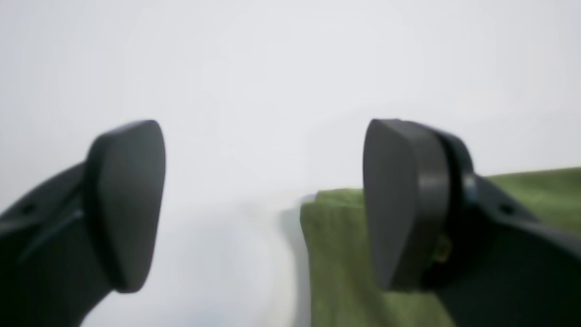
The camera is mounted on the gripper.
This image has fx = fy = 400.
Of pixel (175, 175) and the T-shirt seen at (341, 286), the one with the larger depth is pixel (175, 175).
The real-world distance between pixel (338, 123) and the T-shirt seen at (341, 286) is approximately 8.7 centimetres.
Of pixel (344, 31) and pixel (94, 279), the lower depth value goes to pixel (94, 279).
